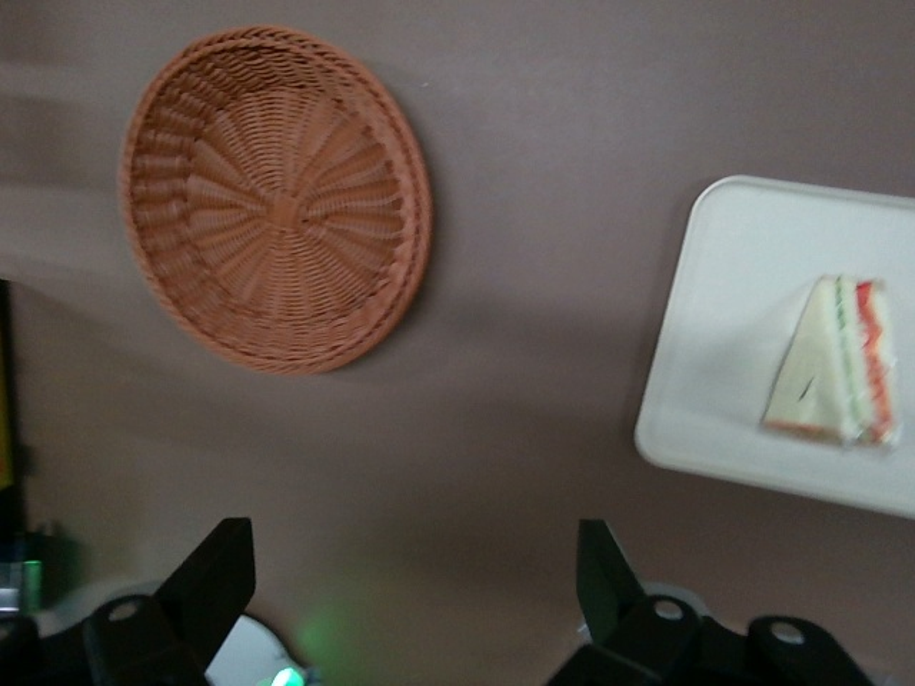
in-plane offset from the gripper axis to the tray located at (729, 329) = Right: 250 mm, up: 17 mm.
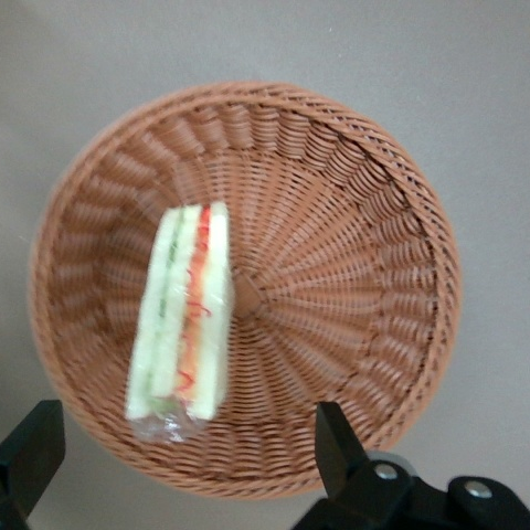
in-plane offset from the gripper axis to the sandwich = Left: 13 mm, up: 7 mm.
